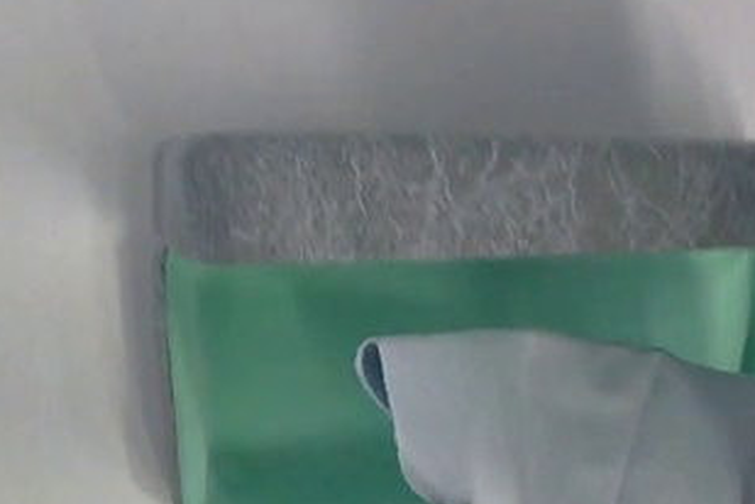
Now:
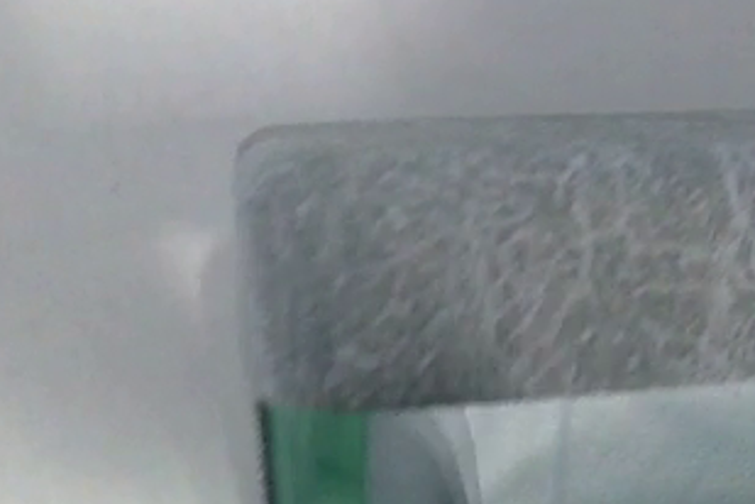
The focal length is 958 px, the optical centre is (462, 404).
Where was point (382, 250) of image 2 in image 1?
[253, 179]
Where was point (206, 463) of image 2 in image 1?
[119, 382]
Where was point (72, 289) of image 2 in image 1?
[21, 252]
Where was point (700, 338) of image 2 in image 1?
[421, 232]
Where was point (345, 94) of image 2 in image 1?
[220, 119]
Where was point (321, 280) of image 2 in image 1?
[222, 194]
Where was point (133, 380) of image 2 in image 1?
[65, 319]
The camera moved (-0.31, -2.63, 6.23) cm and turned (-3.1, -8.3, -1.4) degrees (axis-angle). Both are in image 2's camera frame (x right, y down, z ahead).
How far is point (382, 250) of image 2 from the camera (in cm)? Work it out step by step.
Same point in image 1: (253, 179)
Lens distortion: small
Corrected for the turn = (253, 179) rotated by (3.1, 8.3, 1.4) degrees = (399, 125)
Shift in y = 125 - 250 = -125 px
Pixels from centre = 125 - 404 = -279 px
Depth = (focal length * move down - pixels from centre * move ahead) / shift = (958 * (-2.63) - (-279) * 6.23) / (-125) = (-2519.54 - (-1738.17)) / (-125) = -781.37 / (-125) = 6.3 cm
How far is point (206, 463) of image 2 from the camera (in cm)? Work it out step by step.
Same point in image 1: (119, 382)
Lens distortion: small
Corrected for the turn = (119, 382) rotated by (3.1, 8.3, 1.4) degrees = (269, 325)
Shift in y = 325 - 463 = -138 px
Pixels from centre = 325 - 404 = -79 px
Depth = (focal length * move down - pixels from centre * move ahead) / shift = (958 * (-2.63) - (-79) * 6.23) / (-138) = (-2519.54 - (-492.17)) / (-138) = -2027.37 / (-138) = 14.7 cm
